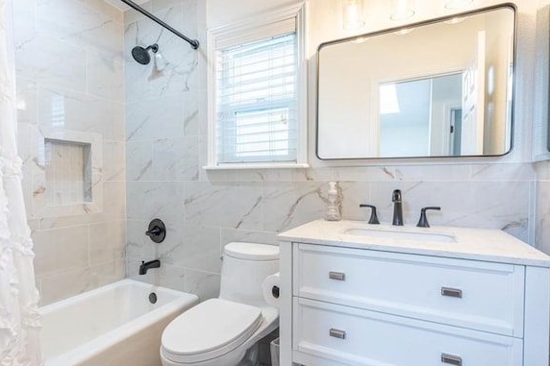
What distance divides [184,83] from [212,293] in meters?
1.45

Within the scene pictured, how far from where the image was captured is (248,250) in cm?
168

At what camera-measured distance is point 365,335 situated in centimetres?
105

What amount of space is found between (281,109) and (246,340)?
124cm

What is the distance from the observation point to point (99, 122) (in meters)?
2.10

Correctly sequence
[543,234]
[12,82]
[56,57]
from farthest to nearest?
[56,57] → [543,234] → [12,82]

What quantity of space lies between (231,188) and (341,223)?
2.46 ft

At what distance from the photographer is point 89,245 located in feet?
6.68

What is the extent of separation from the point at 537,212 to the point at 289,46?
4.67 ft

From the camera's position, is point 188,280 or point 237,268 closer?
point 237,268

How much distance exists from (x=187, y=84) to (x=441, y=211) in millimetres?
1714

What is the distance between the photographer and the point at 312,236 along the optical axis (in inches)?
44.9

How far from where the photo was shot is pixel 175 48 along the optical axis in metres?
2.07

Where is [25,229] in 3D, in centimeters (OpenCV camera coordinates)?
(-71, 13, 82)

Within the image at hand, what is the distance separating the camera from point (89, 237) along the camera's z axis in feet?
6.70

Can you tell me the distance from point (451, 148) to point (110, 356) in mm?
1900

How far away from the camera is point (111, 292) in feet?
6.86

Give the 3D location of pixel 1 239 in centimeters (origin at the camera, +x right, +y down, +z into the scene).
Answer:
(-68, 14, 71)

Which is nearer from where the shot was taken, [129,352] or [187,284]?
[129,352]

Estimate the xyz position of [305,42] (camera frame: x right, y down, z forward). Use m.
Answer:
(0.16, -0.77, 1.63)

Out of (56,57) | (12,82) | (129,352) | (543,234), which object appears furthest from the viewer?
(56,57)

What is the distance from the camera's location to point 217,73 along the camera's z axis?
6.31ft

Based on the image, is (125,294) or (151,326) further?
(125,294)
